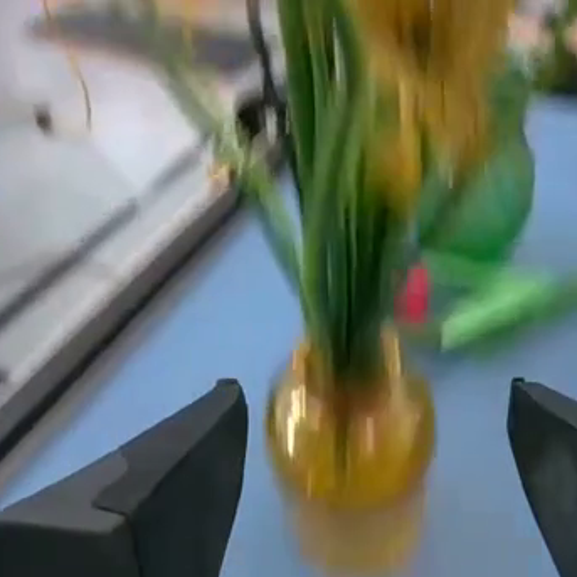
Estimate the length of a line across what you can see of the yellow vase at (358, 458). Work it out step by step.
Physical span ~ 5.5 cm
Opposite edges: (275, 472), (433, 446)
Apparent span = sqrt((433 - 275)**2 + (472 - 446)**2) = 160 px
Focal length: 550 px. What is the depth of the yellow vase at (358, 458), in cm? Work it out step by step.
Depth = focal length * physical span / apparent span = 550 * 5.5 / 160 = 18.9 cm
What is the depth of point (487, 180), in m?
0.308
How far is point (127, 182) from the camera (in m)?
1.916
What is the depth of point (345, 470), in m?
0.176
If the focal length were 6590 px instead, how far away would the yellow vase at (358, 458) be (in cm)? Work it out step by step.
Depth = focal length * physical span / apparent span = 6590 * 5.5 / 160 = 226.5 cm
